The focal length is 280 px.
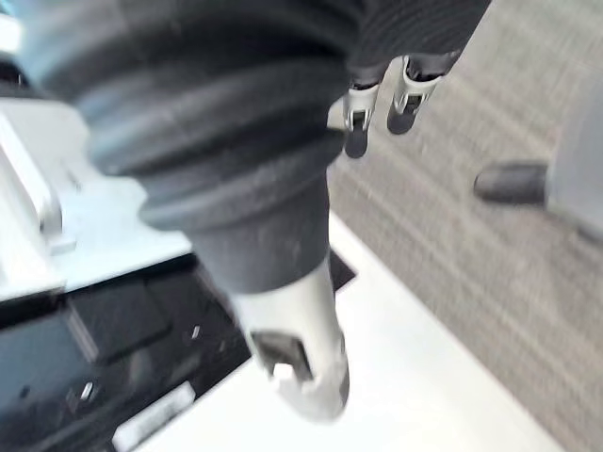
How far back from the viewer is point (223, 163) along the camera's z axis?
0.06 meters

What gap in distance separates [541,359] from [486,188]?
0.35 m

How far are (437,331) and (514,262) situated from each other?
0.673ft

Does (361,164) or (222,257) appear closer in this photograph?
(222,257)

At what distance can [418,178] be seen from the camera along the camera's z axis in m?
0.61

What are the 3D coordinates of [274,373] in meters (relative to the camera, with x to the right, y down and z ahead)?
(-0.006, 0.041, 0.086)

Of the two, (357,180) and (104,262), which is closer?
(104,262)

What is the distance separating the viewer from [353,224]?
0.70 meters

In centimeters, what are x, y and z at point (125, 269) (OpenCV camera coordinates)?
(-19.8, 3.8, 33.8)

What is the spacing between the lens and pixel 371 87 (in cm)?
14.6

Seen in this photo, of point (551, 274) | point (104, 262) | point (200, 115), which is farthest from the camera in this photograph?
point (551, 274)

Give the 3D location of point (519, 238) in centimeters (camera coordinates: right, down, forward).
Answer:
(43.2, 0.2, 54.8)

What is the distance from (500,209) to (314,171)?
63.4 cm

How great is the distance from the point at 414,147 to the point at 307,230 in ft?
2.04

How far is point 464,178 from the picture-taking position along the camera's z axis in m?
0.57

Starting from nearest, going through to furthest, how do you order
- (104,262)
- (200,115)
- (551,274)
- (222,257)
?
(200,115)
(222,257)
(104,262)
(551,274)

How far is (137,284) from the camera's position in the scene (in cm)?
33.2

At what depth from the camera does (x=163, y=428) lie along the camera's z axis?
0.26 meters

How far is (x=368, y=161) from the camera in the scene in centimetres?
65.2

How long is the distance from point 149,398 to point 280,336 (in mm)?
256

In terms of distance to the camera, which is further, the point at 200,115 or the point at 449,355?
the point at 449,355

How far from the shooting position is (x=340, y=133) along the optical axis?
6.7cm

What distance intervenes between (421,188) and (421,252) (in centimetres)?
14.0
